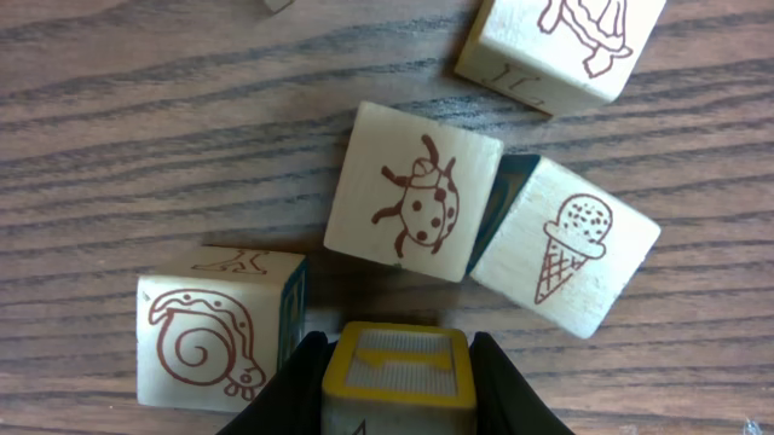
To reach the snail cube at 221,300, does the ladybird cube at 420,163 need to go left or right, judging by the image?
Left.
Would the ladybird cube at 420,163 turn out narrow enough for fingers spreading to 6 centimeters?
Yes.
Which way in the image, up or down, should the robot move the snail cube at 221,300 to put it at the ladybird cube at 420,163?
Up.
